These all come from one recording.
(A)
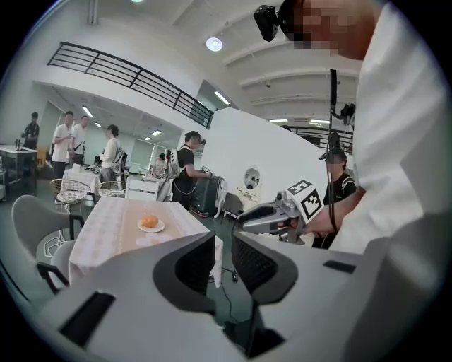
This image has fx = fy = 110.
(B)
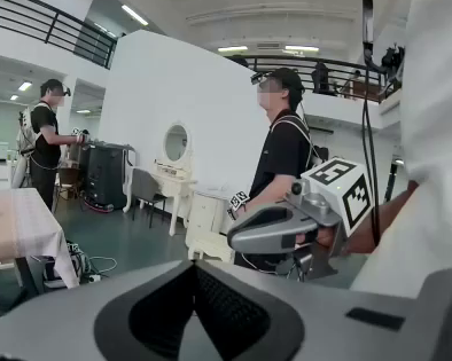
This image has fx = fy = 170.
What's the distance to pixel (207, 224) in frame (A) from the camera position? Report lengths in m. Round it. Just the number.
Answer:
2.24
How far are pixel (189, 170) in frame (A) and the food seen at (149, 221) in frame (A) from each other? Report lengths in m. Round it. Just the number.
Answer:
0.86
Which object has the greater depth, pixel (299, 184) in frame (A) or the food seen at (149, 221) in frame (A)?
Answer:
food seen at (149, 221) in frame (A)
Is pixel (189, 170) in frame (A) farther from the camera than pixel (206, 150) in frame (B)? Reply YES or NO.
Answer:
NO
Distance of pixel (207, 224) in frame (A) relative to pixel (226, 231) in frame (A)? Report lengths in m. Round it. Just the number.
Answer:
0.44
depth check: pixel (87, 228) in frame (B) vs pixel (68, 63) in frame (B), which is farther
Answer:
pixel (68, 63) in frame (B)
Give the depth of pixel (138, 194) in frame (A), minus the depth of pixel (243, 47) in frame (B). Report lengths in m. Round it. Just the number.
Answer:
-4.68
